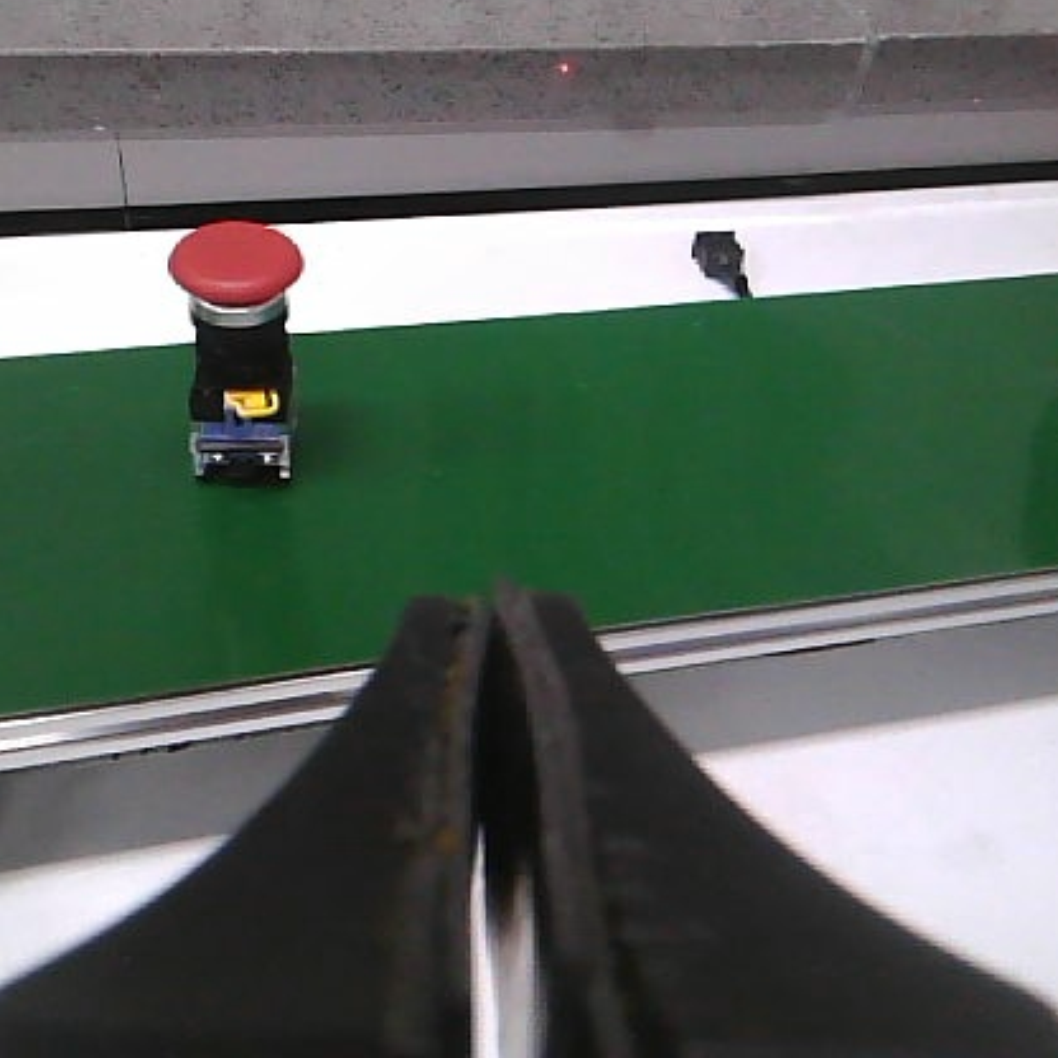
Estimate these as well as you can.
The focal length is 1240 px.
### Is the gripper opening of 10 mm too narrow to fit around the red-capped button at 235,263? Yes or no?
Yes.

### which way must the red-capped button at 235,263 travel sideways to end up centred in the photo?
Right.

